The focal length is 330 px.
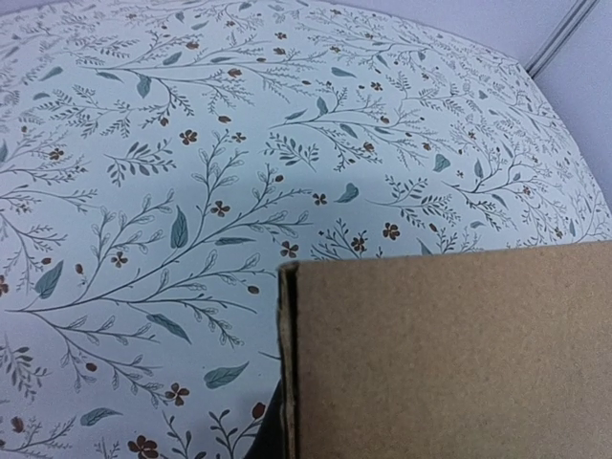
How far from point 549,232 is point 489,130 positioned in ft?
0.544

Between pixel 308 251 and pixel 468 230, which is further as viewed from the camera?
pixel 468 230

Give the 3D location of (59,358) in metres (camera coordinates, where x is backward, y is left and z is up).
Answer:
(-0.168, 0.167, -0.092)

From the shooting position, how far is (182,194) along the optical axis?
0.808 feet

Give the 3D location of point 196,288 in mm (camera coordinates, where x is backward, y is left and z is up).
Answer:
(-217, 75, -44)

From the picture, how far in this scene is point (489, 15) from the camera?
1.648 feet

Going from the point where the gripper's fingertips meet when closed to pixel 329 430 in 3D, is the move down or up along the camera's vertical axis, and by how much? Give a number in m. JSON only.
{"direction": "up", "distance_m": 0.020}

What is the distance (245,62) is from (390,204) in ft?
0.738

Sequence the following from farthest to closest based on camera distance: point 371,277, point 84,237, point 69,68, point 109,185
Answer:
point 69,68
point 109,185
point 84,237
point 371,277

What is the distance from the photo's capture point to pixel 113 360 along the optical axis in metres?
0.179

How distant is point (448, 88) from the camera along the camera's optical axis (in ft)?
1.385

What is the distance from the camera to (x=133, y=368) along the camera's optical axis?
0.594 feet

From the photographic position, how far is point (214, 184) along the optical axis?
0.258m

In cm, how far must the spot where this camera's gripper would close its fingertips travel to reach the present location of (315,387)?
5.2

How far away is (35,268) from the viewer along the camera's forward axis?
0.188 meters

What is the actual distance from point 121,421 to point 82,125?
10.06 inches

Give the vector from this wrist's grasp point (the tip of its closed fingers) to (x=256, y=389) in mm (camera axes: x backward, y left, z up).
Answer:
(-103, 31, -57)

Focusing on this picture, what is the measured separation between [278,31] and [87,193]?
1.037ft

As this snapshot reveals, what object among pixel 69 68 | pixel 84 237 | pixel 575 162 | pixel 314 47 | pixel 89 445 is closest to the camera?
pixel 89 445

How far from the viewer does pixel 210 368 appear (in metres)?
0.195

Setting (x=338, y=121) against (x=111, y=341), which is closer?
(x=111, y=341)

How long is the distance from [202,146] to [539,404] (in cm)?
28.3

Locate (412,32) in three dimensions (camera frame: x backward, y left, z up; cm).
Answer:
(-48.7, -19.4, 34.2)

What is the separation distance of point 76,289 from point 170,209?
0.311 feet

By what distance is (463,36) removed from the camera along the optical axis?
55.3cm

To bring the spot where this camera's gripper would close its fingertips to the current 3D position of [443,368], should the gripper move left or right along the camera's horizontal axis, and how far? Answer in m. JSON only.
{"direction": "right", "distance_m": 0.023}
